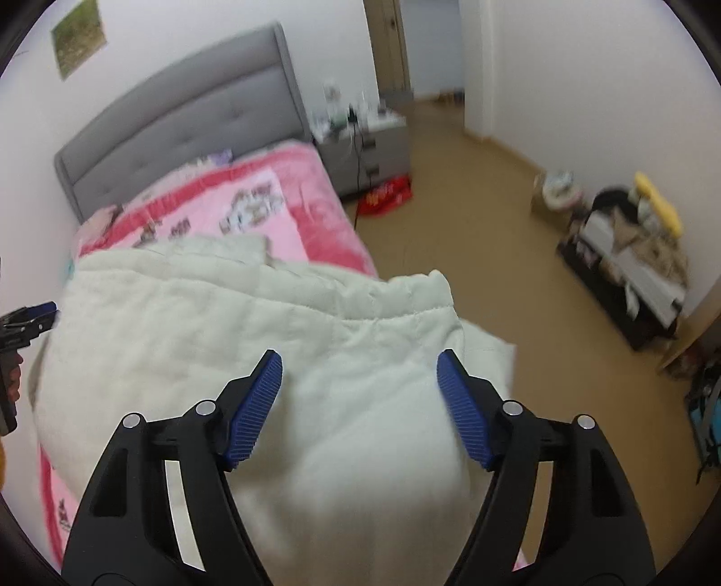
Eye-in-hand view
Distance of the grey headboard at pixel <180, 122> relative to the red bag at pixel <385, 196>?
1.18 m.

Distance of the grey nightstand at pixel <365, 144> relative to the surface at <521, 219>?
0.94 m.

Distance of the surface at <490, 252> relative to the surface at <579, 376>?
0.71 m.

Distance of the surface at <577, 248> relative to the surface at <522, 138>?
0.95 m.

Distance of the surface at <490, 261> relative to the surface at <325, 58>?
1.35 m.

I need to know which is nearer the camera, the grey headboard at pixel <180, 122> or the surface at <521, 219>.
The grey headboard at pixel <180, 122>.

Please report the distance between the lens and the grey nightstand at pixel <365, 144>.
1.26 m.

